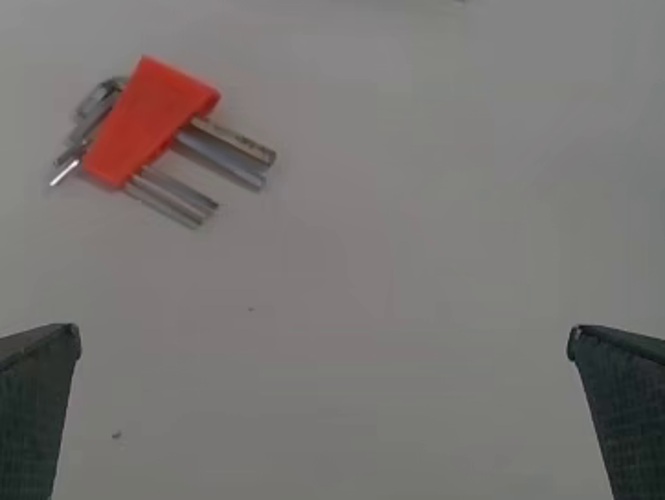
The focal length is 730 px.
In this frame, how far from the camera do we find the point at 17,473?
0.07m

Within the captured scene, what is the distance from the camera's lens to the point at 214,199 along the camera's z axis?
0.777 ft

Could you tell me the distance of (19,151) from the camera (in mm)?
238

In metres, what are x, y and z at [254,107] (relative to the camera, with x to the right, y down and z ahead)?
(-0.027, -0.050, 0.259)

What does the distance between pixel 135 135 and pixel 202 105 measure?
0.085 feet

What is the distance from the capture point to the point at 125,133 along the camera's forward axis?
9.51 inches

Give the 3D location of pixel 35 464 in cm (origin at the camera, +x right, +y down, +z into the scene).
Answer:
(-3.5, 2.5, 8.2)

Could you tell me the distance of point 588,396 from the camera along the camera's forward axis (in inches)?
4.08

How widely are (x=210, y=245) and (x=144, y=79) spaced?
0.07 m

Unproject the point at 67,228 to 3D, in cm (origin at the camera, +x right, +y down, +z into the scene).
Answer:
(-8.4, -0.7, 22.5)

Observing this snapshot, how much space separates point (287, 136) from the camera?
254mm

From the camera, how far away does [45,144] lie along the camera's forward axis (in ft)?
0.79

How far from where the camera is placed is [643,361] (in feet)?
0.29

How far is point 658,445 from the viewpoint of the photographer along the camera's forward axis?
0.08 metres
